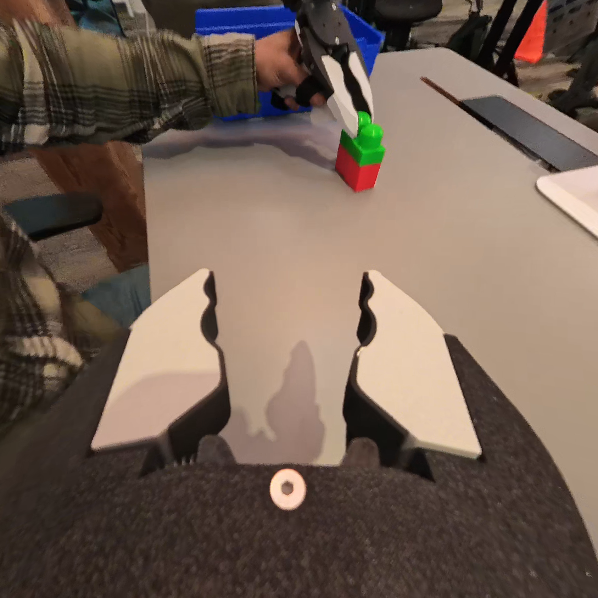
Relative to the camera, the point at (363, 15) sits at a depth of 118.4 cm.
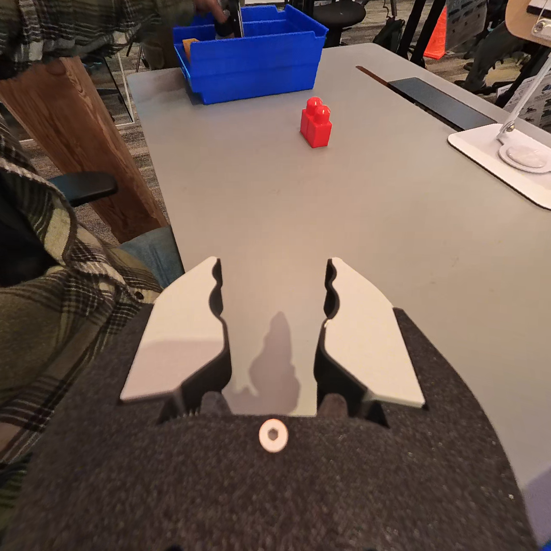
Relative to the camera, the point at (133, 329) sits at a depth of 7.9 cm.
